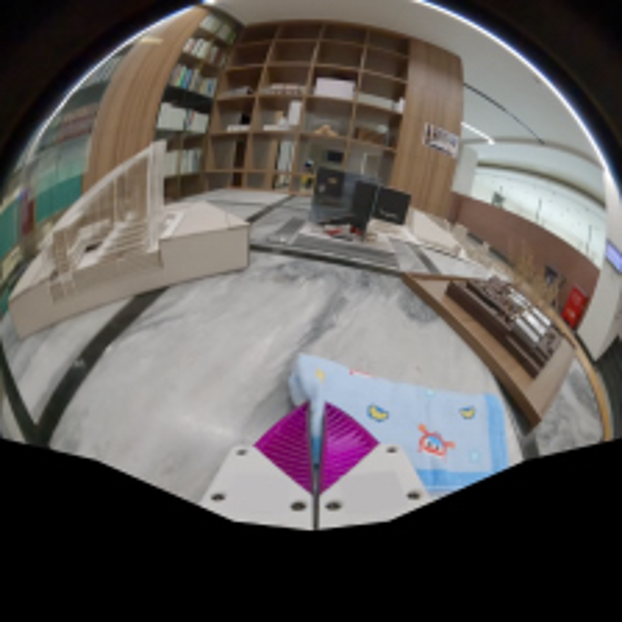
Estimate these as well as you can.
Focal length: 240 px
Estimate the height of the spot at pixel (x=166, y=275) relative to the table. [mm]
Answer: 21 mm
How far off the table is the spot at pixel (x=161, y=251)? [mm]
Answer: 66 mm
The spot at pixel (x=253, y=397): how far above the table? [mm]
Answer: 0 mm
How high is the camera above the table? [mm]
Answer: 203 mm
